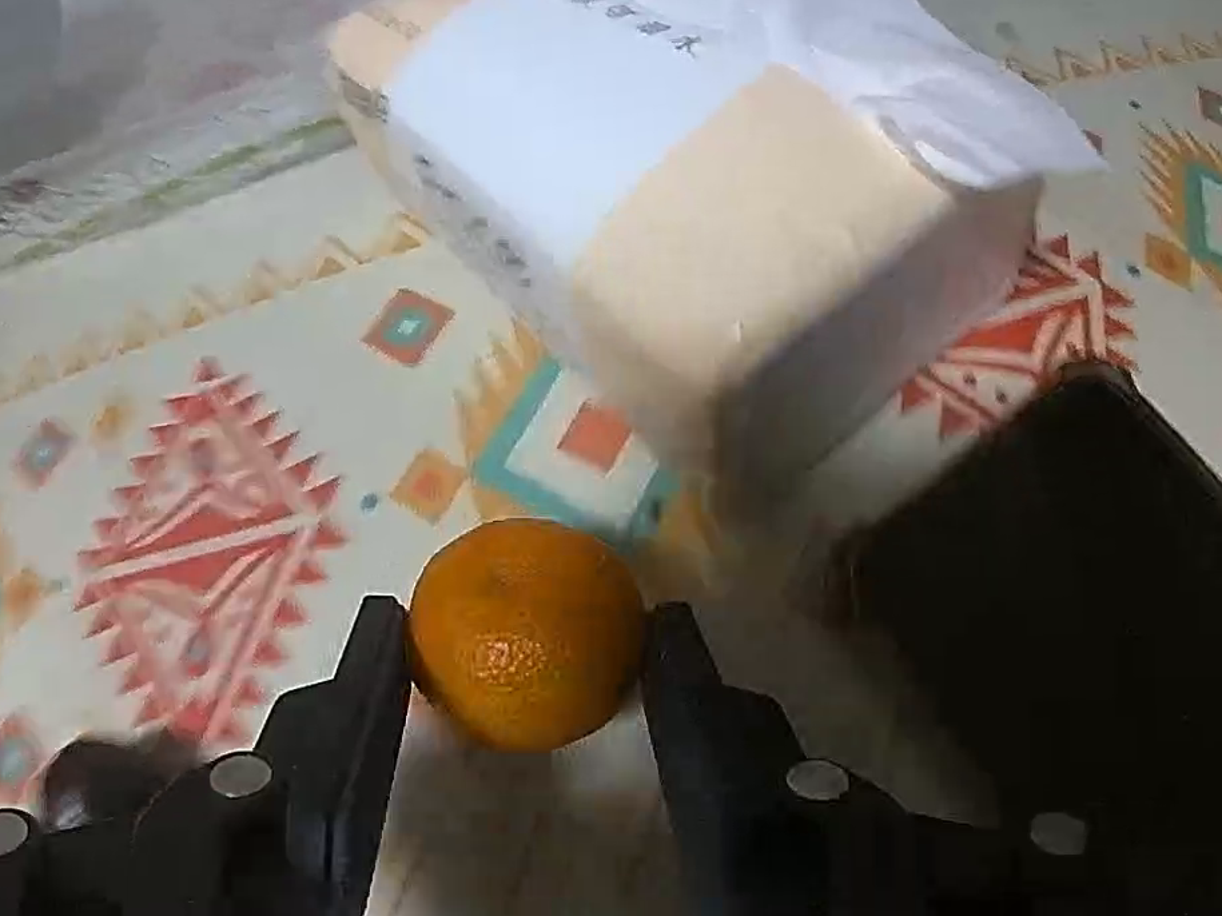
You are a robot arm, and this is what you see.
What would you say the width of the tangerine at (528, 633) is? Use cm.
I'd estimate 3.3 cm.

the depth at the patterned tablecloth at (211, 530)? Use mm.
177 mm, roughly.

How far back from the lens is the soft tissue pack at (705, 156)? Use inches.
Approximately 4.6 in.

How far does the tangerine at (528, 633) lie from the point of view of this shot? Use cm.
That's 10.7 cm.

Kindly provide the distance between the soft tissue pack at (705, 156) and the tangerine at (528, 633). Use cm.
approx 7.3 cm

